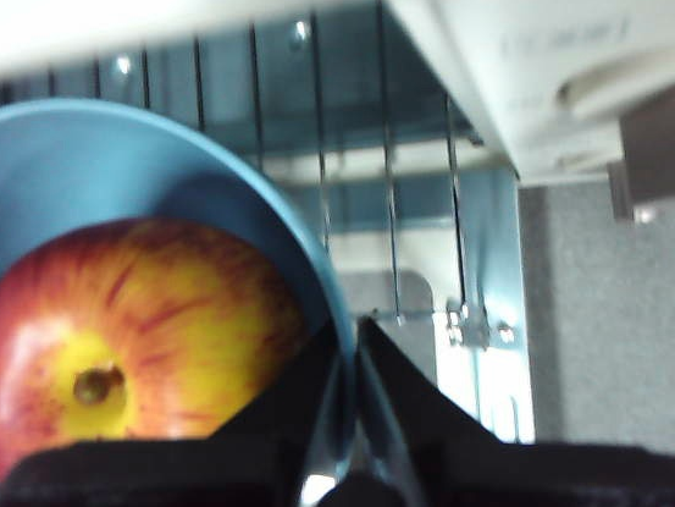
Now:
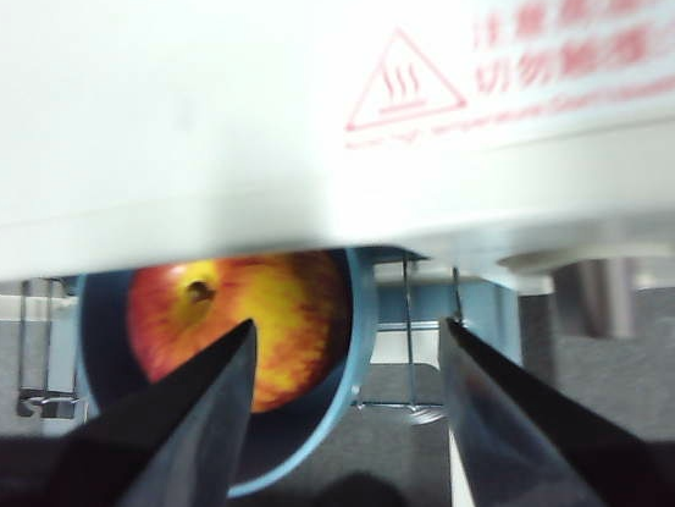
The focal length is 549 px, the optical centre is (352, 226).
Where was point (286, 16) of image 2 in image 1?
out of view
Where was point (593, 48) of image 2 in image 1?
out of view
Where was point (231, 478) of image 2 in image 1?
on the gripper
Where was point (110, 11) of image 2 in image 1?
out of view
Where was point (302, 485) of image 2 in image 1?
hidden
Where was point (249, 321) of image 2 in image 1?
on the gripper
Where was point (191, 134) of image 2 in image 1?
out of view
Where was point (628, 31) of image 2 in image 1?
out of view
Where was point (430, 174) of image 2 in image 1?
out of view
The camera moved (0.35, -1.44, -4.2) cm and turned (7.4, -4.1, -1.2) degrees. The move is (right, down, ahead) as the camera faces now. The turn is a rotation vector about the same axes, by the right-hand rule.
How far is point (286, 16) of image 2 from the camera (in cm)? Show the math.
Match in image 1: out of view, so can't triangulate
Depth ≈ 9.7 cm
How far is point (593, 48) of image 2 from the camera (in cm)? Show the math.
Match in image 1: out of view, so can't triangulate
Depth ≈ 7.6 cm
